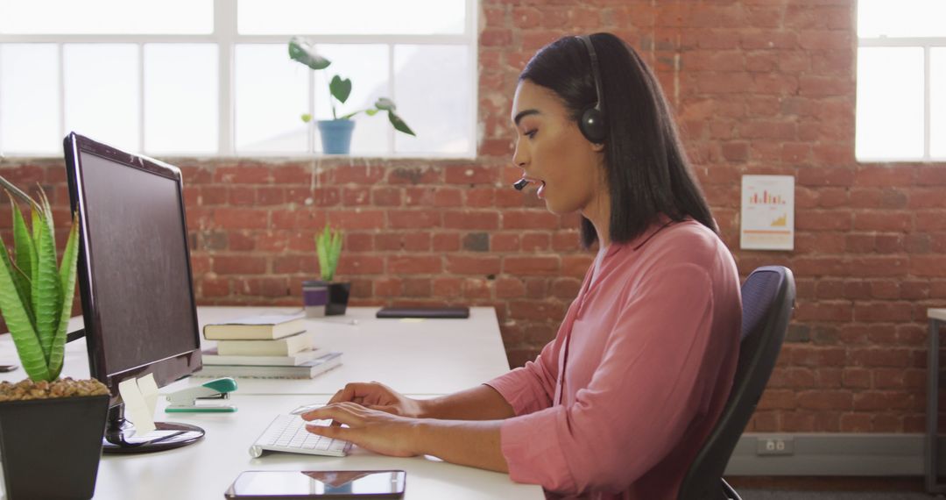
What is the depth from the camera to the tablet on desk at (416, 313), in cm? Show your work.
Opposite edges: (375, 313), (470, 312)
True size across the view ≈ 35.0 cm
Size in pixels = √((470 − 375)² + (313 − 312)²) = 95 px
Focal length ≈ 790 px
Depth = focal length × true size ÷ size in pixels = 790 × 35.0 ÷ 95 = 291.1 cm
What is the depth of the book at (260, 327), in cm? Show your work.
Opposite edges: (202, 330), (306, 326)
True size across the view ≈ 23.3 cm
Size in pixels = √((306 − 202)² + (330 − 326)²) = 104 px
Depth = focal length × true size ÷ size in pixels = 790 × 23.3 ÷ 104 = 177.0 cm
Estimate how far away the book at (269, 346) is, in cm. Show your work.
Opposite edges: (216, 352), (312, 342)
True size across the view ≈ 21.6 cm
Size in pixels = √((312 − 216)² + (352 − 342)²) = 97 px
Depth = focal length × true size ÷ size in pixels = 790 × 21.6 ÷ 97 = 175.9 cm
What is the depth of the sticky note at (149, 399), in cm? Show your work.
Opposite edges: (138, 378), (154, 419)
True size across the view ≈ 6.5 cm
Size in pixels = √((154 − 138)² + (419 − 378)²) = 44 px
Depth = focal length × true size ÷ size in pixels = 790 × 6.5 ÷ 44 = 116.7 cm
